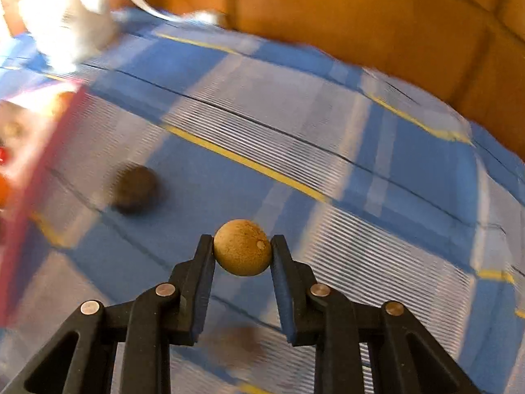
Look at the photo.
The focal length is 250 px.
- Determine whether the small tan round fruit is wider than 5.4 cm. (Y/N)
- N.
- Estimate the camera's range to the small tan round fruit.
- Approximately 10.4 cm.
